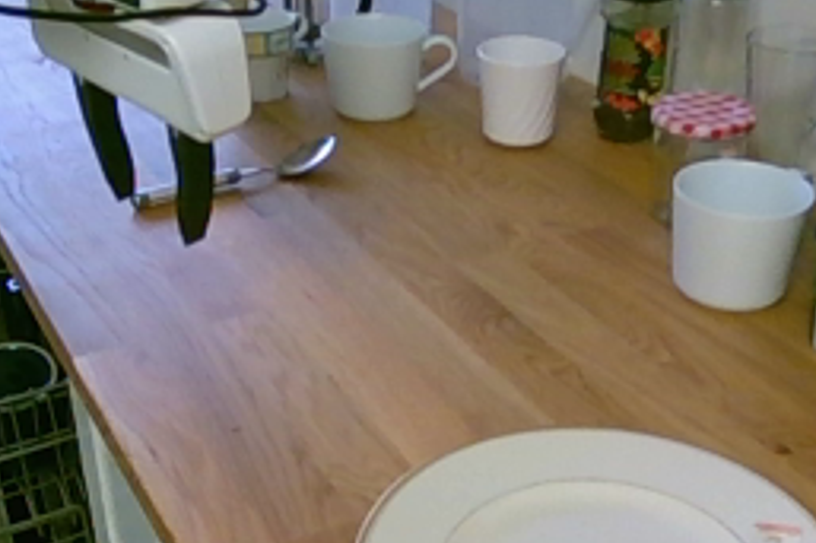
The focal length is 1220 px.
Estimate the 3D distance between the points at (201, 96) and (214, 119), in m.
0.017
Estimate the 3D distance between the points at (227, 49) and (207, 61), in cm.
1.5
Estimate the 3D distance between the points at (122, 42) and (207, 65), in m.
0.080
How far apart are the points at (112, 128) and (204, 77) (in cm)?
16.2
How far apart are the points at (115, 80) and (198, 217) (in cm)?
10.1
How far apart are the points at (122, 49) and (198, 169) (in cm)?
8.7
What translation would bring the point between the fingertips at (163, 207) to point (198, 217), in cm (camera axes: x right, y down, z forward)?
3.1, 1.2, -4.1
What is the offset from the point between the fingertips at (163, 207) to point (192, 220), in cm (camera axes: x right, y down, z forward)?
2.8, 1.4, -4.3
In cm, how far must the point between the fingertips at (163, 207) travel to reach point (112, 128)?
6.4
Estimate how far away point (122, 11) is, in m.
0.712
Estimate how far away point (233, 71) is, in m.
0.719
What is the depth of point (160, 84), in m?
0.740
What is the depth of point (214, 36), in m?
0.704
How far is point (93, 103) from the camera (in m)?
0.837
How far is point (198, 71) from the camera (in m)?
0.703
